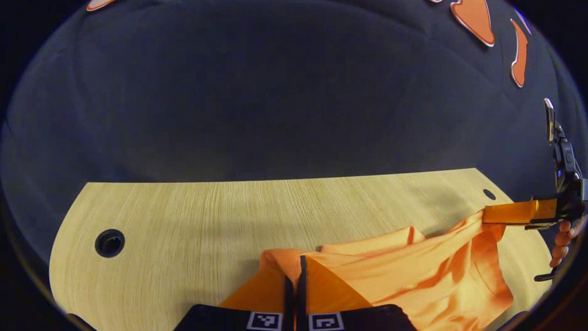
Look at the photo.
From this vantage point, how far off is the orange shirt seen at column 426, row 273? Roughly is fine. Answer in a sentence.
Along the camera's viewing axis, the orange shirt seen at column 426, row 273 is 17 centimeters out.
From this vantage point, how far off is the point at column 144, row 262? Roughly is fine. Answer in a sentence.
Along the camera's viewing axis, the point at column 144, row 262 is 15 centimeters out.
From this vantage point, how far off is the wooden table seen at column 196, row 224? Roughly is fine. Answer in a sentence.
Along the camera's viewing axis, the wooden table seen at column 196, row 224 is 23 centimeters out.
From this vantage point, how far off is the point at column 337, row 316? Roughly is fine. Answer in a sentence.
Along the camera's viewing axis, the point at column 337, row 316 is 6 centimeters out.
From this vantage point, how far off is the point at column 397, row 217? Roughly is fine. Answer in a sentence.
Along the camera's viewing axis, the point at column 397, row 217 is 28 centimeters out.
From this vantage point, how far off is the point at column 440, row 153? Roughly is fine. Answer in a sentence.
Along the camera's viewing axis, the point at column 440, row 153 is 38 centimeters out.
